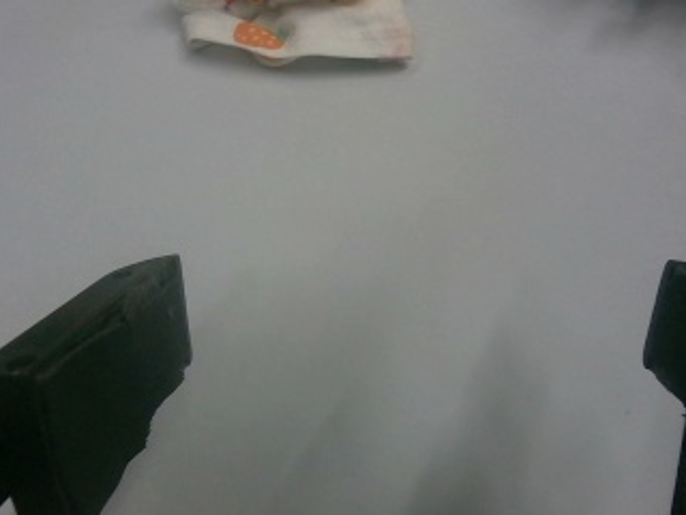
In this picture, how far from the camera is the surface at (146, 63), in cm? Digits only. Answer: 23.7
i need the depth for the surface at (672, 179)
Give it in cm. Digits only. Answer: 20.2
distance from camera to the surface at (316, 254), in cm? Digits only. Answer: 17.2
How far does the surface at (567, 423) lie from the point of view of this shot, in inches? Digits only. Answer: 5.4
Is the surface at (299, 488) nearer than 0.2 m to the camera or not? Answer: Yes.
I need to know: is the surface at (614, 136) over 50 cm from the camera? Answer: No.
